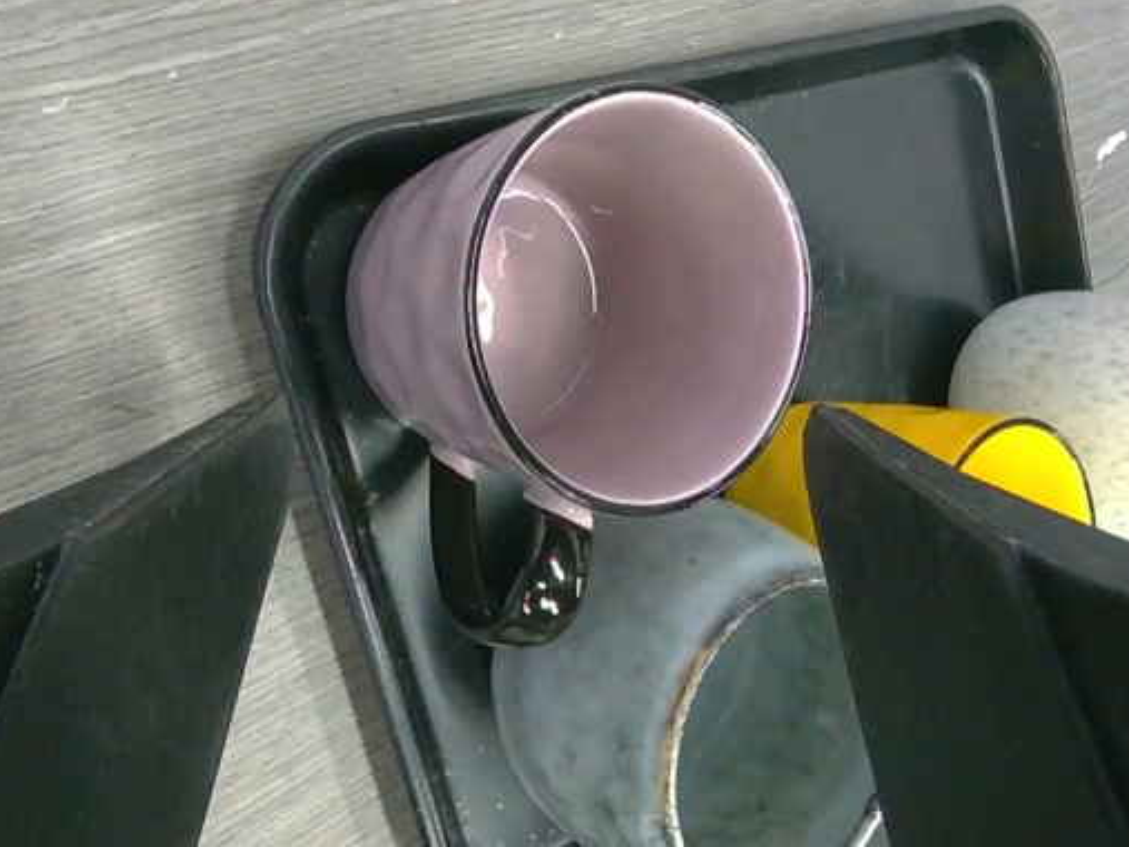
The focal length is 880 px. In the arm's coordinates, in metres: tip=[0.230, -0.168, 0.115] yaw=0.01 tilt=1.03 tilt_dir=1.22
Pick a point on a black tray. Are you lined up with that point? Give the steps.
Black tray: at (918, 139)
Spot straight below the gripper: (485, 408)
Error right in the image ≈ 0.230 m
Error up in the image ≈ 0.101 m
Image right, in the arm's axes = (cos(yaw), sin(yaw)) = (cos(0.01), sin(0.01)) = (1.000, 0.010)
Image up, in the arm's axes = (-sin(yaw), cos(yaw)) = (-0.010, 1.000)
Move = error right × image right + error up × image up = 0.230 × (1.000, 0.010) + 0.101 × (-0.010, 1.000) = (0.229, 0.103) m
Goal = tip + move = (0.230, -0.168) + (0.229, 0.103) = (0.459, -0.065) m
Distance to move = √(0.229² + 0.103²) = 0.251 m
Lined up (within 0.02 m)? 0.251 ≥ 0.02, so no
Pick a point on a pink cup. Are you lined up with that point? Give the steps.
Pink cup: at (582, 295)
Spot straight below the gripper: (485, 408)
Error right in the image ≈ 0.065 m
Error up in the image ≈ 0.028 m
Image right, in the arm's axes = (cos(yaw), sin(yaw)) = (cos(0.01), sin(0.01)) = (1.000, 0.010)
Image up, in the arm's axes = (-sin(yaw), cos(yaw)) = (-0.010, 1.000)
Move = error right × image right + error up × image up = 0.065 × (1.000, 0.010) + 0.028 × (-0.010, 1.000) = (0.065, 0.029) m
Goal = tip + move = (0.230, -0.168) + (0.065, 0.029) = (0.295, -0.139) m
Distance to move = √(0.065² + 0.029²) = 0.071 m
Lined up (within 0.02 m)? 0.071 ≥ 0.02, so no
